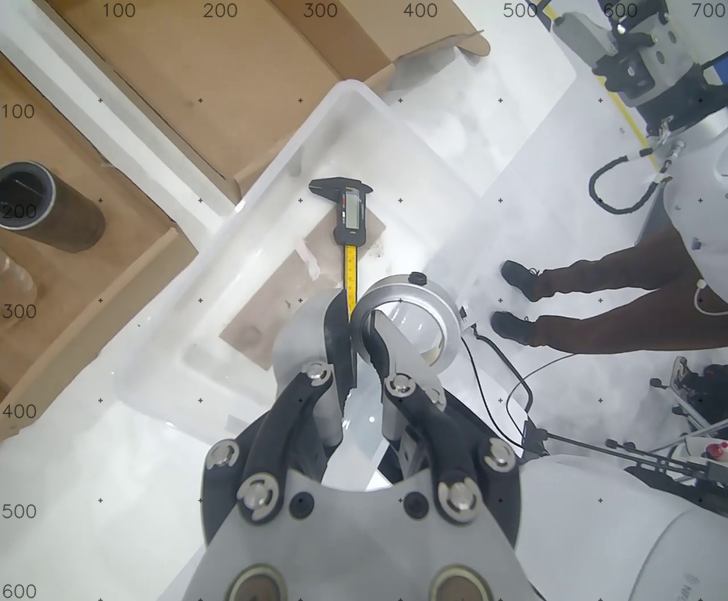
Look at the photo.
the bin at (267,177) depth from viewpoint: 8 inches.
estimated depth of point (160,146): 10 inches.
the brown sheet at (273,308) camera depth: 11 inches.
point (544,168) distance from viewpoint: 56 inches.
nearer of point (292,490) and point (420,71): Point (292,490).
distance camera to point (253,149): 11 inches.
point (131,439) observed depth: 9 inches.
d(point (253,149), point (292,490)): 13 inches.
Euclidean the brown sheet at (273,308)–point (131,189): 6 inches.
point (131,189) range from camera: 9 inches.
